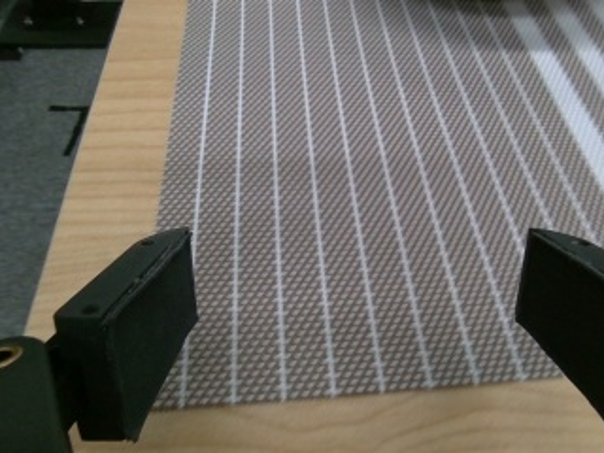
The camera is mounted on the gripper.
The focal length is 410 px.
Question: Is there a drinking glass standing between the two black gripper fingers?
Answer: No, there isn't.

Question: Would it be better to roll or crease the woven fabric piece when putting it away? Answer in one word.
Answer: Roll

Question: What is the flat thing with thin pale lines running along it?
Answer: A striped placemat

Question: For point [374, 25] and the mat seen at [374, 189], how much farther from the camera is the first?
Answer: 4.6 centimeters

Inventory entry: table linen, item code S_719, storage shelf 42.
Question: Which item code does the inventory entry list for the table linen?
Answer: The item code listed for the table linen is S_719.

